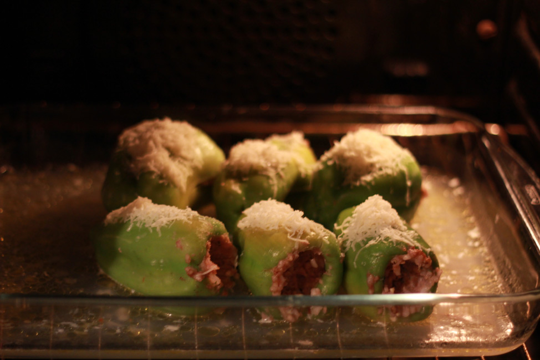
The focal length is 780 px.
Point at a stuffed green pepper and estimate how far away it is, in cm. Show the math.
Pixel: (166, 250)
Edge pixels: (95, 234), (235, 265)
Apparent size = √((235 - 95)² + (265 - 234)²) = 143 px
Physical size ≈ 9.5 cm
Distance = focal length × physical size / apparent size = 780 × 9.5 / 143 = 51.8 cm
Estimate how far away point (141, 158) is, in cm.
57.4
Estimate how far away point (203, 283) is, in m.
0.496
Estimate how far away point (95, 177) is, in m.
0.689
